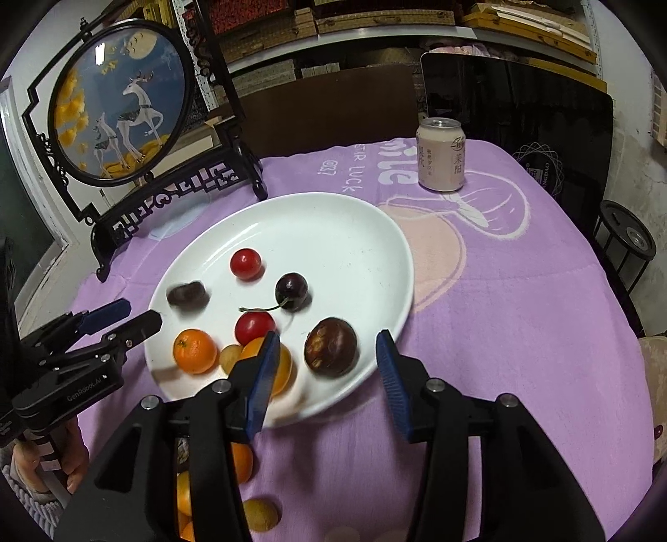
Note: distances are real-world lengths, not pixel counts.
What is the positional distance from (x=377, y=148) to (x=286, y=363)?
16.35 inches

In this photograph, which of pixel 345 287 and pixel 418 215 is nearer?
pixel 345 287

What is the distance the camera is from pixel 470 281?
0.197m

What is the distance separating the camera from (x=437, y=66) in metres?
1.694

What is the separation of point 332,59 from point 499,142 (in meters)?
1.856

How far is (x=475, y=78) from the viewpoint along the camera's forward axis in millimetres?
1760

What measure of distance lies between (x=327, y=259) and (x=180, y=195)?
34.1 cm

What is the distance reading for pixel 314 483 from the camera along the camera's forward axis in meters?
0.122

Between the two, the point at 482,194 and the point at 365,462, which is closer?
the point at 365,462

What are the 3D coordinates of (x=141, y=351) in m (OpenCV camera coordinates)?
(-0.210, 0.088, 0.219)

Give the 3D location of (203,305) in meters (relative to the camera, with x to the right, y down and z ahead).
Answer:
(-0.133, 0.035, 0.244)

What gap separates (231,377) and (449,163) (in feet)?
1.016

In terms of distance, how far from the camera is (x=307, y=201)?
0.952 ft

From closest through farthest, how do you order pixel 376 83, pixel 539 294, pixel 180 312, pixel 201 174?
pixel 539 294 → pixel 180 312 → pixel 201 174 → pixel 376 83

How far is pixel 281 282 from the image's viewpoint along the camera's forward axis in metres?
0.205

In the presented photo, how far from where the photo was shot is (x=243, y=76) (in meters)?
0.821

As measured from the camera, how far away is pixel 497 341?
0.508 ft

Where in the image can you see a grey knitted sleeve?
[25, 500]
